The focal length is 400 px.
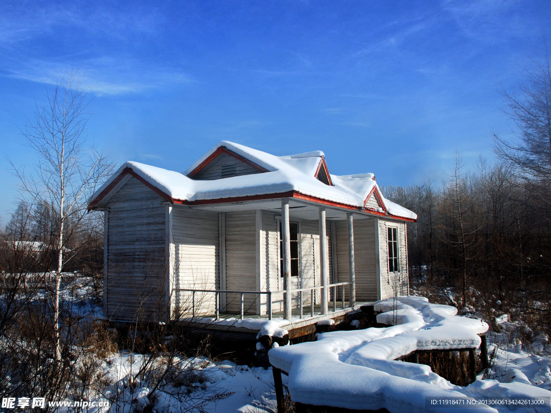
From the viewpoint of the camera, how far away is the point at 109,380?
6.26 meters

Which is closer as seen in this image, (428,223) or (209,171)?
(209,171)

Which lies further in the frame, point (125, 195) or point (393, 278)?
point (393, 278)

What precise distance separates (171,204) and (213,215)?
5.42ft

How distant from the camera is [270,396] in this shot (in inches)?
265

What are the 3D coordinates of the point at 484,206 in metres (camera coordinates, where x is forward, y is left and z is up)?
(34.59, -17.89, -0.02)

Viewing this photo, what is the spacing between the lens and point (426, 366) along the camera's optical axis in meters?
4.47

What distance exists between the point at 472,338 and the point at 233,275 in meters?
6.27

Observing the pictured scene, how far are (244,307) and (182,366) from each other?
142 inches

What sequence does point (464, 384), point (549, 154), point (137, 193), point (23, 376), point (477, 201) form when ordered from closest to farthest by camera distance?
point (23, 376), point (464, 384), point (137, 193), point (549, 154), point (477, 201)

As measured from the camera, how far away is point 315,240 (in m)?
13.8

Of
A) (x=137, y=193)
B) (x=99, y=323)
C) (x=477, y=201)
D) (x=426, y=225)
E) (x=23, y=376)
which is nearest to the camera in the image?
(x=23, y=376)

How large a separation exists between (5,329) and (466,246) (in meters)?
24.6

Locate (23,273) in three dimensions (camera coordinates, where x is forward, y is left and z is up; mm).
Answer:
(3937, 2464, -657)

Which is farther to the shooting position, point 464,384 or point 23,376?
point 464,384

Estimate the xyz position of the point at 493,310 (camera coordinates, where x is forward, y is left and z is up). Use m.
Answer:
(14.86, -7.99, -3.80)

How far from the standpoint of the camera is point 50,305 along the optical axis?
5.75 m

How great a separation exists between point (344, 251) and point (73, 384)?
38.2 ft

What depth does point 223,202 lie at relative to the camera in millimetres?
9621

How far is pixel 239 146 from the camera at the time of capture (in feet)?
38.3

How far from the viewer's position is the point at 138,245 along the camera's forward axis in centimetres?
1032

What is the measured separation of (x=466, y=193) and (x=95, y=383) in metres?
28.3

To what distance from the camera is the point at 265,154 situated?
41.8 feet
